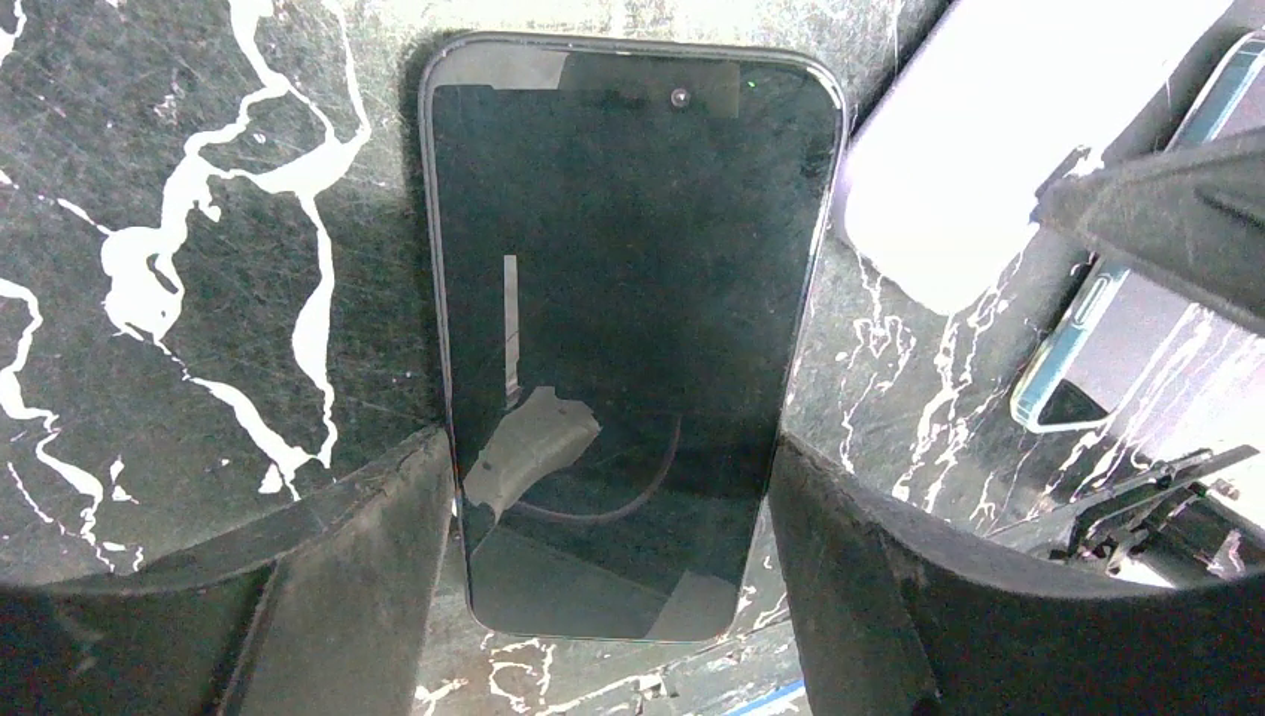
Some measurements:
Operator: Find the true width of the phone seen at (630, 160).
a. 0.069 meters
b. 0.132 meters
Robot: a.
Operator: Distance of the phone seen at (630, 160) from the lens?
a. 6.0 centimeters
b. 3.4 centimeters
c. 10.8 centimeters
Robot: c.
